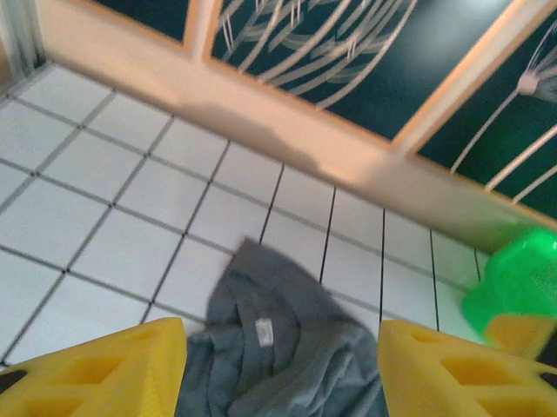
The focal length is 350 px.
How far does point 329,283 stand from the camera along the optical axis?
1.618ft

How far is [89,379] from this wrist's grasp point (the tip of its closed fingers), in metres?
0.046

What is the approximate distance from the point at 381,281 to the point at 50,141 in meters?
0.515

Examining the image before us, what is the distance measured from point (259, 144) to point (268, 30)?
0.188 m

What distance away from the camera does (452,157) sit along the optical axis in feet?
1.775

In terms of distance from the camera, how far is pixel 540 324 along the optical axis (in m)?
0.165

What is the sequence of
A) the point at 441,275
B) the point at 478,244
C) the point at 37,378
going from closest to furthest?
the point at 37,378 → the point at 441,275 → the point at 478,244

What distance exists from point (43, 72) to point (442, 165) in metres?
0.642

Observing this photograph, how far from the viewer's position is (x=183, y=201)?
0.482m

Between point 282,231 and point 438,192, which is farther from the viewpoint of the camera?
point 438,192

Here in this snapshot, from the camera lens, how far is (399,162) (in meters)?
0.567

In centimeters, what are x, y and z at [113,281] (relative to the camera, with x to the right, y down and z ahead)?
(-18.6, 8.1, 39.1)

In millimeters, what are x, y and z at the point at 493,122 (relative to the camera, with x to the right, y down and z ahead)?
(308, -125, 484)

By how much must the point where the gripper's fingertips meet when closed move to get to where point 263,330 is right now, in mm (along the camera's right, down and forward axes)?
(-17, 103, 298)

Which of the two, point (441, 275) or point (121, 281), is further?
point (441, 275)

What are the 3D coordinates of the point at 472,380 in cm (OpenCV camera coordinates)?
(4.1, 3.6, 7.2)

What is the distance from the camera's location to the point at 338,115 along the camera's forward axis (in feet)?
1.735

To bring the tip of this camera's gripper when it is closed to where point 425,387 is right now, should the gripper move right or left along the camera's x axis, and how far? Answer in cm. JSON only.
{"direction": "right", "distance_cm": 2.7}

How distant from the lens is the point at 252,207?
0.521m

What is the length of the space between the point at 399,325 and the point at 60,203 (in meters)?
0.447

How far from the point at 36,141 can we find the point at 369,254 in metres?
0.504

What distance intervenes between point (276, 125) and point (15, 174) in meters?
0.363

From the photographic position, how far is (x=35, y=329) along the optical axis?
339 mm

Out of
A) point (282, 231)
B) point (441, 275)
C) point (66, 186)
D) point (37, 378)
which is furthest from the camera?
point (441, 275)

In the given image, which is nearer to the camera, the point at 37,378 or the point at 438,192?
the point at 37,378

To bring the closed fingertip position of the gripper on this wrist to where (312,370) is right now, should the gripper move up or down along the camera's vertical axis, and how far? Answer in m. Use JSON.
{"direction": "down", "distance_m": 0.128}

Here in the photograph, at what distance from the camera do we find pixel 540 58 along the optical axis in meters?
0.412
